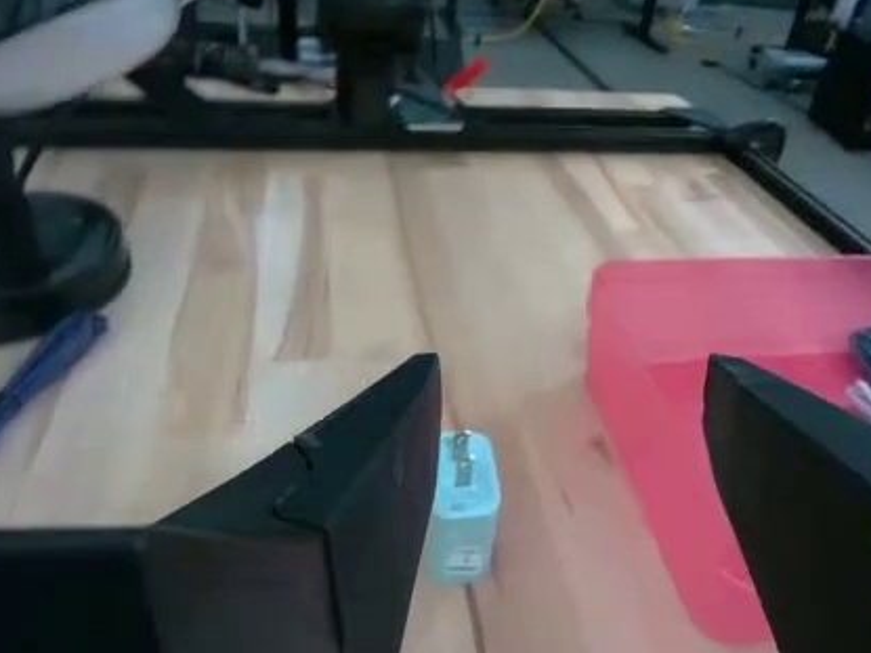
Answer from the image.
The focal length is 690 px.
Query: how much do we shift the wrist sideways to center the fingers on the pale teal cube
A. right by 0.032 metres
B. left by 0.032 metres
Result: B
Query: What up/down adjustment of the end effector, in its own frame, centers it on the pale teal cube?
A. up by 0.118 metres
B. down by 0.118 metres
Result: B
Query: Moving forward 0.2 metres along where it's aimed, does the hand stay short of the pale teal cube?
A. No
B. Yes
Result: A
